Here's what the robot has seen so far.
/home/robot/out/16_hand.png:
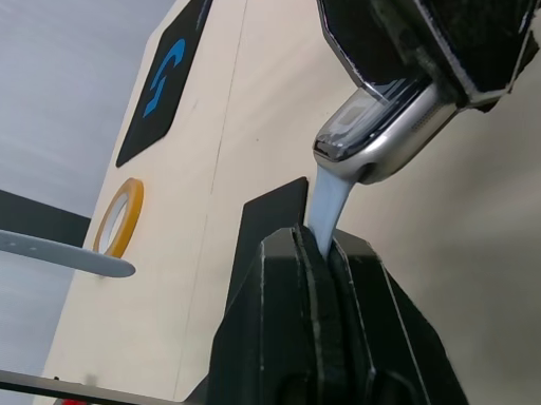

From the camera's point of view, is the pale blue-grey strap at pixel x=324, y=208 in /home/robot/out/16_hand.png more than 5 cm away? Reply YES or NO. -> YES
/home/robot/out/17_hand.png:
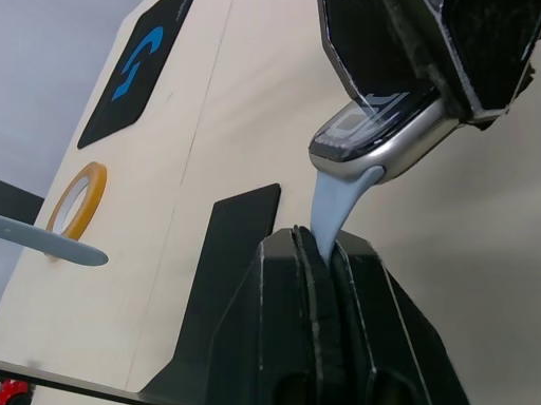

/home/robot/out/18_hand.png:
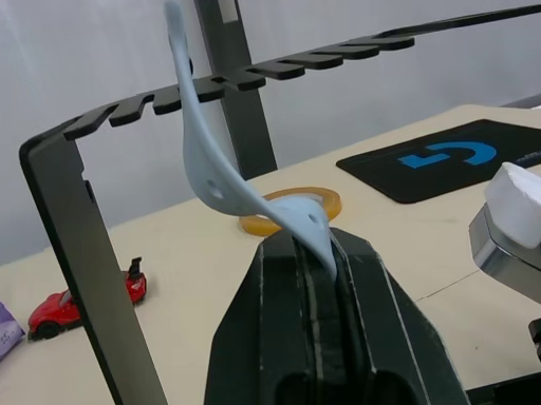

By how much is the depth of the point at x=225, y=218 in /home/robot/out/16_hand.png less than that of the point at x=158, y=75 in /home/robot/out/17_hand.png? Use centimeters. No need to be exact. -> 20
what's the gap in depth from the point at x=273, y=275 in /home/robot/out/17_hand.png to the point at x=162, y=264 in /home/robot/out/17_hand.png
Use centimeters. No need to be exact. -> 24
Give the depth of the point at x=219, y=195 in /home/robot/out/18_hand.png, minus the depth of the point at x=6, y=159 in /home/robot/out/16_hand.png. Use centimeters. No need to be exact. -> -75
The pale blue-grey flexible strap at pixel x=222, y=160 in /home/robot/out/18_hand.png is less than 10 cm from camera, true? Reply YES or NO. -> YES
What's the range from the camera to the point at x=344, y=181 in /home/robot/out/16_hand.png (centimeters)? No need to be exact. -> 7
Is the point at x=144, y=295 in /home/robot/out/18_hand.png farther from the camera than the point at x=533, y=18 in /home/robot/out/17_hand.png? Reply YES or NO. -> YES
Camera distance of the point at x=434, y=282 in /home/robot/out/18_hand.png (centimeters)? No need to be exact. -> 29
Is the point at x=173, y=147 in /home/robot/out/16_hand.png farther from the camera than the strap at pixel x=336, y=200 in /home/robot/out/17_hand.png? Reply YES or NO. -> YES
